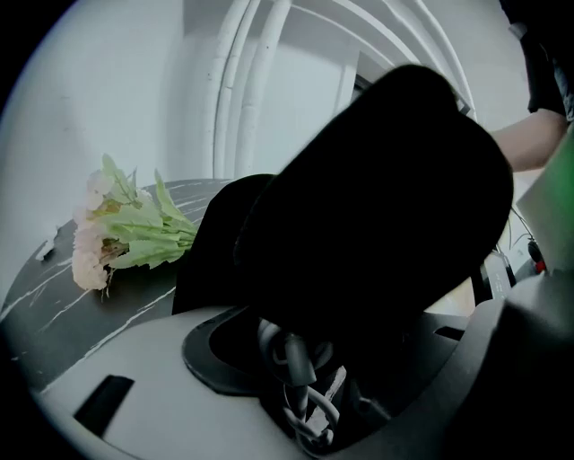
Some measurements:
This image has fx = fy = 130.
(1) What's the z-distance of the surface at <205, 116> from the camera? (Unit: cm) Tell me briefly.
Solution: 41.5 cm, roughly.
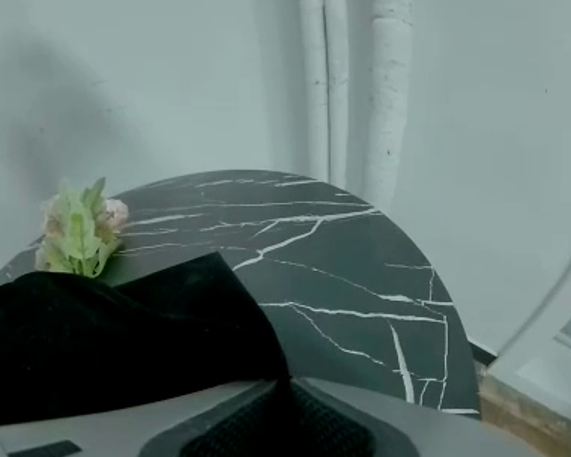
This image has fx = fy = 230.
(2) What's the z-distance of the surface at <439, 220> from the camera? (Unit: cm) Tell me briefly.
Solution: 57.5 cm, roughly.
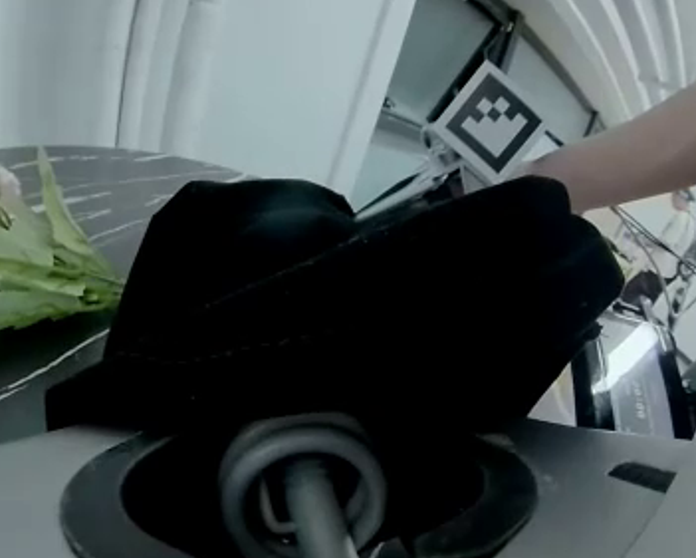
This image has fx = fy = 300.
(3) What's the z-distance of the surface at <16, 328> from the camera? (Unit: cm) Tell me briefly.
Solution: 10.6 cm, roughly.
